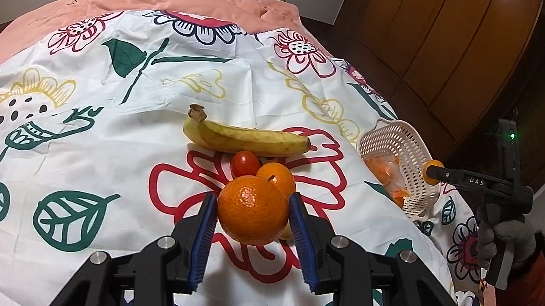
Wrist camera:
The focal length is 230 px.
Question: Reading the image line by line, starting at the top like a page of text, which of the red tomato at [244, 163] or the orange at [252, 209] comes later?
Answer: the orange

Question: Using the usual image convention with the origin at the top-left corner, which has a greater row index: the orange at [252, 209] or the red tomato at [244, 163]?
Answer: the orange

